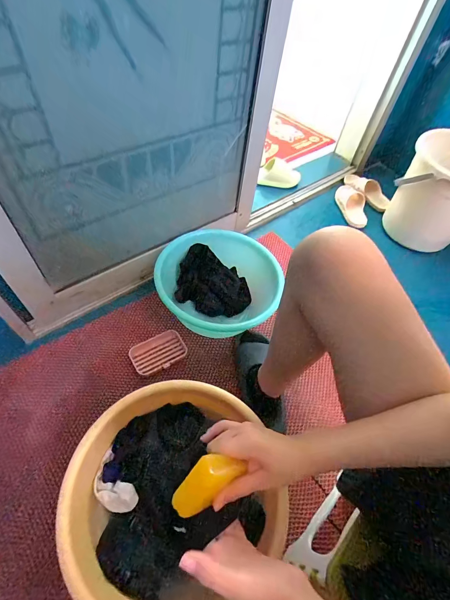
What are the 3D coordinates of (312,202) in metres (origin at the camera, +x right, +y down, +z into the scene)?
(0.324, -0.359, 1.103)

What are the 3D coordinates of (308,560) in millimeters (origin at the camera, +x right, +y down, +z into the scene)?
(134, 419, 457)

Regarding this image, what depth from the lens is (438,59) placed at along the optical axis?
3.374 ft

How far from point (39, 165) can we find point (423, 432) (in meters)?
0.66

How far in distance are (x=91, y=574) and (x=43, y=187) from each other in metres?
0.63

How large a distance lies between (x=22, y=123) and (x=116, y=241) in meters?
0.29

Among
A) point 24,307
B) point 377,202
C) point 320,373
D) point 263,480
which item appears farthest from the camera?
point 377,202

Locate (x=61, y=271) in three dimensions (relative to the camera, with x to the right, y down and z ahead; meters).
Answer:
(-0.367, -0.063, 0.645)

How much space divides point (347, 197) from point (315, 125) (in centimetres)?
41.8

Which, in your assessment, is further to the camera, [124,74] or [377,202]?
[377,202]

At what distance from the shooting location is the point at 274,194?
1.14m

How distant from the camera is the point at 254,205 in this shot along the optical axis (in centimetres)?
111.2

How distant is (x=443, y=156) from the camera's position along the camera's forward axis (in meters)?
0.91

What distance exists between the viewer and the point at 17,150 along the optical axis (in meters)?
0.46

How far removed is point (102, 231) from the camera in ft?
2.17

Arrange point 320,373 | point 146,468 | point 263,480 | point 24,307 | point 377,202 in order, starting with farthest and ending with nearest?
point 377,202, point 24,307, point 146,468, point 320,373, point 263,480

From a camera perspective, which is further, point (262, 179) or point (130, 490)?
point (262, 179)

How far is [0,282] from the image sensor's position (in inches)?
22.24

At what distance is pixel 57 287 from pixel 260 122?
0.70 meters

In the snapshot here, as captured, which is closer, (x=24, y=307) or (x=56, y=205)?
(x=56, y=205)

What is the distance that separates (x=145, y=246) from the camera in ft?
2.48

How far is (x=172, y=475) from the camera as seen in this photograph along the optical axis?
0.53 m

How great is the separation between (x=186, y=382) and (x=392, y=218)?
89.6 cm
